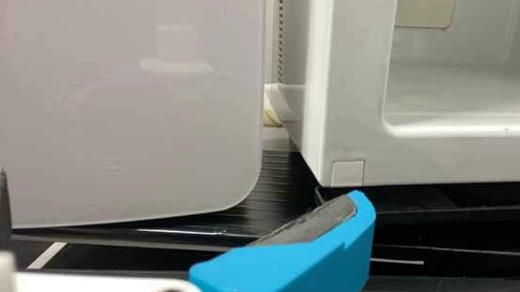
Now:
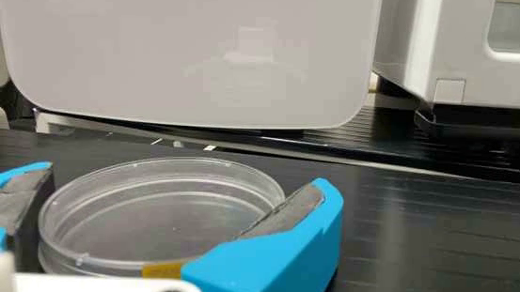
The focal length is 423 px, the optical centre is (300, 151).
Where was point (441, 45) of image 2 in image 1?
[333, 125]
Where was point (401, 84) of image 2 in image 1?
[300, 154]
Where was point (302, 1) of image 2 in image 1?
[166, 78]
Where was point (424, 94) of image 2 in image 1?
[319, 177]
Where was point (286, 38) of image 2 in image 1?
[152, 120]
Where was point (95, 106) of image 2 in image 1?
out of view
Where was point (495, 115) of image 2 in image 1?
[400, 192]
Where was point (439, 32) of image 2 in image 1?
[329, 111]
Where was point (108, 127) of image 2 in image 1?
out of view
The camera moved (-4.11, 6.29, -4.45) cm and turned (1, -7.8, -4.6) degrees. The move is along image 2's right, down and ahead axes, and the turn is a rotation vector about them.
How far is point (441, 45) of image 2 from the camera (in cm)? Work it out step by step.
Match in image 1: (333, 125)
Lens distortion: small
Corrected for the turn = (333, 125) rotated by (-1, 7.8, 4.6) degrees = (394, 137)
Parallax in y = 137 - 45 = 92 px
Pixels from centre = 137 - 151 = -14 px
Depth = (focal length * move down - pixels from centre * move ahead) / parallax = (423 * 6.29 - (-14) * (-4.45)) / 92 = (2660.67 - 62.3) / 92 = 2598.37 / 92 = 28.2 cm
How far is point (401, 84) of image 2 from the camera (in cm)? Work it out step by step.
Match in image 1: (300, 154)
Lens distortion: small
Corrected for the turn = (300, 154) rotated by (-1, 7.8, 4.6) degrees = (357, 164)
Parallax in y = 164 - 84 = 80 px
Pixels from centre = 164 - 151 = 13 px
Depth = (focal length * move down - pixels from centre * move ahead) / parallax = (423 * 6.29 - 13 * (-4.45)) / 80 = (2660.67 - (-57.85)) / 80 = 2718.52 / 80 = 34.0 cm
